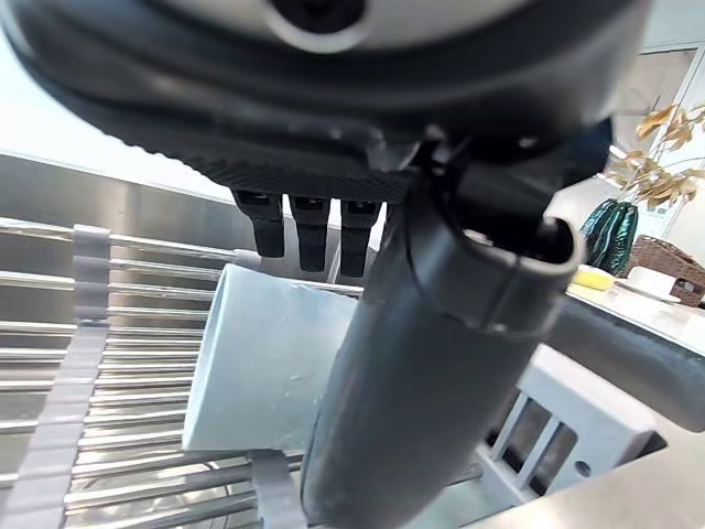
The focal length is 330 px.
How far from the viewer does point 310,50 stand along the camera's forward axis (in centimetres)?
4.1

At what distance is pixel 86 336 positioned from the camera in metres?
0.203

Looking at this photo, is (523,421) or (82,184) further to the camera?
(82,184)

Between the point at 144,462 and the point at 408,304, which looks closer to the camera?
the point at 408,304

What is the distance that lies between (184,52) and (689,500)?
216mm

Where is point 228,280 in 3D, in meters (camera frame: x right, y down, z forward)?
(-0.051, 0.001, 0.123)

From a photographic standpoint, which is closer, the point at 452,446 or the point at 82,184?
the point at 452,446

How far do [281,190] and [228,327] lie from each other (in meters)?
0.060

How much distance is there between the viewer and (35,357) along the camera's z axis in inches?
8.34

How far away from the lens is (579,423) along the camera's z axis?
0.174 m

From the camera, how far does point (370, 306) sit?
0.220 ft

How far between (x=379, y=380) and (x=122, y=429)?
0.520 ft

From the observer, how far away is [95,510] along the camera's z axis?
11.6 cm

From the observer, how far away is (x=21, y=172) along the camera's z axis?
0.270m

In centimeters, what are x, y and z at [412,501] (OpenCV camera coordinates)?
(1.1, 5.4, 8.1)

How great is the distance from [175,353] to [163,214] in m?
0.177

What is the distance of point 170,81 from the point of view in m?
0.042

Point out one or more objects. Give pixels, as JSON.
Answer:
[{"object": "pale grey-white cup", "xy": [264, 365]}]
